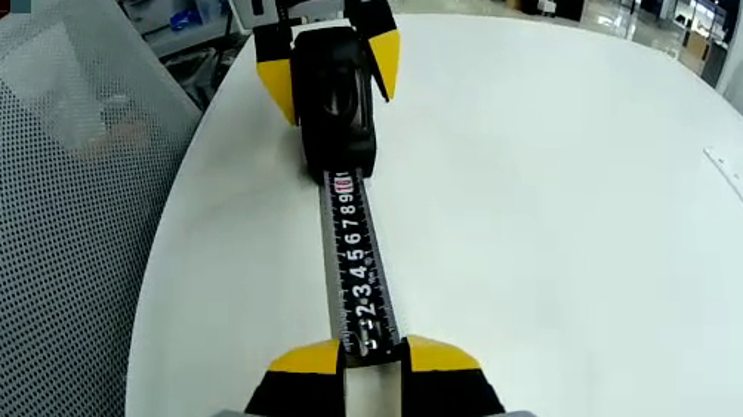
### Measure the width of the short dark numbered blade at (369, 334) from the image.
0.9 inches

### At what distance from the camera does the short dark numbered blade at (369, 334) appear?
4.5 inches

